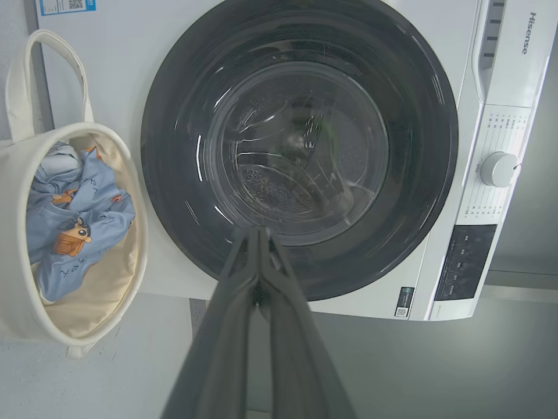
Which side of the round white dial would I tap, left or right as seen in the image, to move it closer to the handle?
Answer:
Right.
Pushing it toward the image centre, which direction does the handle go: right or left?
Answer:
Right.
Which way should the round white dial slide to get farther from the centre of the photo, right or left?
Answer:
Right.
